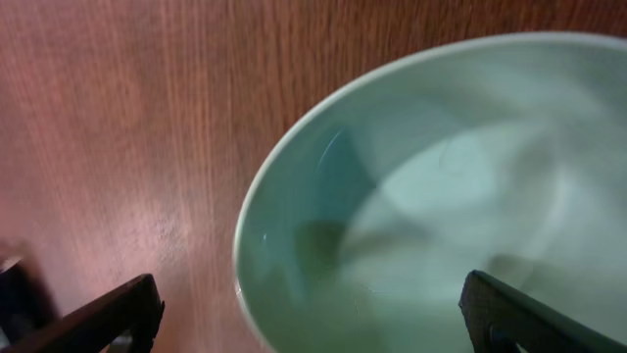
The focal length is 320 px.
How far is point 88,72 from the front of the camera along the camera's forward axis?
115 millimetres

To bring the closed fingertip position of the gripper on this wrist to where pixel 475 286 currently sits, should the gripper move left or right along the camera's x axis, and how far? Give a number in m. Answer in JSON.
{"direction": "right", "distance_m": 0.046}

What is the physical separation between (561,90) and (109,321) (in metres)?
0.142

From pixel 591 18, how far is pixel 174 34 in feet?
0.422

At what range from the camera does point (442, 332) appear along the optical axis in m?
0.135

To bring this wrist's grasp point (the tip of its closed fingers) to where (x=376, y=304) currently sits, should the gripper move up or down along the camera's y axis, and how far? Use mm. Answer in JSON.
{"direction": "down", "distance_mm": 21}

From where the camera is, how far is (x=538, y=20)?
9.3 centimetres

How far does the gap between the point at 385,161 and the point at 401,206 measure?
21 millimetres

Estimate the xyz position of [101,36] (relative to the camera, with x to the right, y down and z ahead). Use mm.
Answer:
(-74, -49, 109)

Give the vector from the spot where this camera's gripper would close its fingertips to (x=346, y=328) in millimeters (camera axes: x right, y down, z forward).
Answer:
(13, 26, 29)

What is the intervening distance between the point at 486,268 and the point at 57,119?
7.26 inches

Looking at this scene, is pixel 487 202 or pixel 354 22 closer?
pixel 354 22

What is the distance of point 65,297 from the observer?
0.171m

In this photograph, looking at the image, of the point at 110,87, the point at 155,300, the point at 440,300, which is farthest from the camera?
the point at 440,300

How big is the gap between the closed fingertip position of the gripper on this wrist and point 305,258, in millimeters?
27

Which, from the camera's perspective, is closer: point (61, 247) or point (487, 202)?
point (487, 202)

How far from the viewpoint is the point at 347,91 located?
102 mm

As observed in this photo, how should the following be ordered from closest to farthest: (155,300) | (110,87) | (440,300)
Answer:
(155,300) < (110,87) < (440,300)

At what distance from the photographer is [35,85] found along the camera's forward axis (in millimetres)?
120

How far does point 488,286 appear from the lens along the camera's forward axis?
83 mm

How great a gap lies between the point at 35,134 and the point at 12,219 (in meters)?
0.052

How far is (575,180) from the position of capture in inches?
4.41

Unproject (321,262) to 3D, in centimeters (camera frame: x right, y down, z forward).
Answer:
(0.3, 3.4, 12.8)

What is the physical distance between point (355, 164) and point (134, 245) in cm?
11.1

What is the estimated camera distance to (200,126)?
4.71 inches

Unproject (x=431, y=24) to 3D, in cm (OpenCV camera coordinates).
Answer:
(3.6, -4.7, 9.7)

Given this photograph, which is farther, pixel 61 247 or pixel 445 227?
pixel 61 247
